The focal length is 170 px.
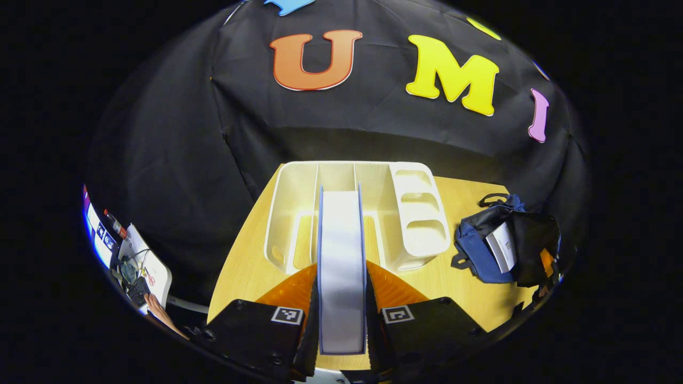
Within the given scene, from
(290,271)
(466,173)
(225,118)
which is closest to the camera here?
(290,271)

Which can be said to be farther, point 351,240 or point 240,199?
point 240,199

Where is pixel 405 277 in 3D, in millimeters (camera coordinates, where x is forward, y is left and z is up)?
(338, -156, -227)

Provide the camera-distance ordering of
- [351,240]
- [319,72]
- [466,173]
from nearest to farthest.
1. [351,240]
2. [319,72]
3. [466,173]

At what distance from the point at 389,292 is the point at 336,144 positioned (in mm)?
566

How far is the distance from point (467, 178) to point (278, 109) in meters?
0.835

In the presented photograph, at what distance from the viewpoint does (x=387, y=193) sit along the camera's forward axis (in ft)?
1.255

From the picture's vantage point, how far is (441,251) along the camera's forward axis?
253 millimetres

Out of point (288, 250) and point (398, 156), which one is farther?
point (398, 156)

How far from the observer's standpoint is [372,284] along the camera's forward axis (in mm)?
99

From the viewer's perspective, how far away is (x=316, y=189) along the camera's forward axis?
39.7 cm

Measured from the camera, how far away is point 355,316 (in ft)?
0.270

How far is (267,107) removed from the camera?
48.2 cm

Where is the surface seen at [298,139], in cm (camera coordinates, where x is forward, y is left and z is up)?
(57.8, 15.7, 22.9)

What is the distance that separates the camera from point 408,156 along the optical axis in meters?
0.576

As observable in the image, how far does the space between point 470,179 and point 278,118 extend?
0.854 meters

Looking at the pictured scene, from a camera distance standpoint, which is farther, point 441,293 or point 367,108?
point 367,108

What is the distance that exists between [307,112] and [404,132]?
336 millimetres

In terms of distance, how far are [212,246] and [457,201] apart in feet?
3.921

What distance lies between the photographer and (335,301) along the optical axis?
0.300ft

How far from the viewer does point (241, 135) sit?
0.574 metres

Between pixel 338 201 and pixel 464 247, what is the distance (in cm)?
45.8

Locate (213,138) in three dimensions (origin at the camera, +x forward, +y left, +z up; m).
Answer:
(0.506, 0.518, 0.256)
